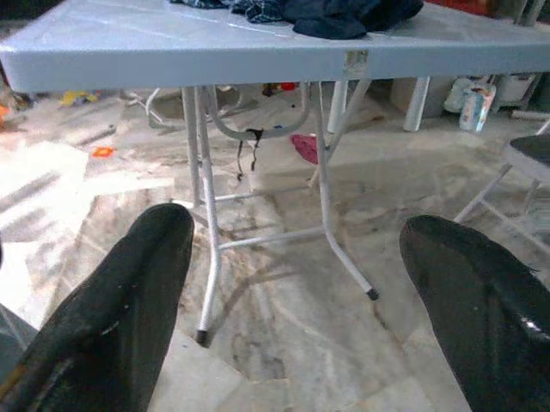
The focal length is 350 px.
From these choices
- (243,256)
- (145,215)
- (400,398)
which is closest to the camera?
(145,215)

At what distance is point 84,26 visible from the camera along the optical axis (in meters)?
0.431

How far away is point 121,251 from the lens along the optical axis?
0.238 ft

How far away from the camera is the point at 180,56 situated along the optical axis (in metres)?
0.373

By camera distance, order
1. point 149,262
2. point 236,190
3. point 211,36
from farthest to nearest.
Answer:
point 236,190 → point 211,36 → point 149,262

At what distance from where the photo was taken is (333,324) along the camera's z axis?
949 millimetres

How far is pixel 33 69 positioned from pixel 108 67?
0.068 metres

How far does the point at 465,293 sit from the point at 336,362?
34.94 inches

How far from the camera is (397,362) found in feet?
2.884

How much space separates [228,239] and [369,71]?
2.735 feet

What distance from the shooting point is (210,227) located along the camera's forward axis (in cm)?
93.0

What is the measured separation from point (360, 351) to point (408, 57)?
0.722m

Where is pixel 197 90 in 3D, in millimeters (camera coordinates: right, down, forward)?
(-203, -289, 860)

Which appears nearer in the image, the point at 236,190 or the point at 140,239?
the point at 140,239

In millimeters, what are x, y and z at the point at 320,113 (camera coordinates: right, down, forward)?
(113, -257, 959)

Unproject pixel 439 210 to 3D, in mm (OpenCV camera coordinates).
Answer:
(620, 15, 1342)

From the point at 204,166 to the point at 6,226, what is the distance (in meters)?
0.798

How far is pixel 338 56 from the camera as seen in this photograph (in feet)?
1.375

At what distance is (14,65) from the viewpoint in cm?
33.2

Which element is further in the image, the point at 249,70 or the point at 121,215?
the point at 121,215

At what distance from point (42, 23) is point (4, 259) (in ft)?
3.048

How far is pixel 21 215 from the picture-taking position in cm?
120.7
